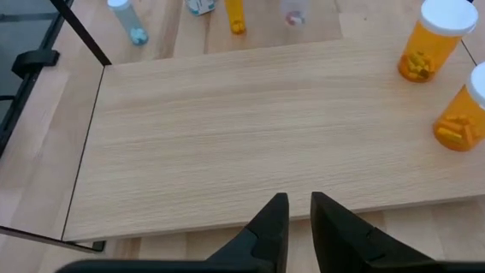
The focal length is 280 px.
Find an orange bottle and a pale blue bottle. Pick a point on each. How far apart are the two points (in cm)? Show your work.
Orange bottle: at (447, 20), depth ≈ 22.5 cm
Pale blue bottle: at (122, 13), depth ≈ 35.0 cm
Difference across the image ≈ 34.3 cm
Depth difference = 35.0 - 22.5 = 12.5 cm
Total distance = sqrt(difference across the image^2 + depth difference^2) = sqrt(34.3^2 + 12.5^2) = 36.5 cm
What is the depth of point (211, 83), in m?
0.292
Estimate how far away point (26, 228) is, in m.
0.278
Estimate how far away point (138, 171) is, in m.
0.250
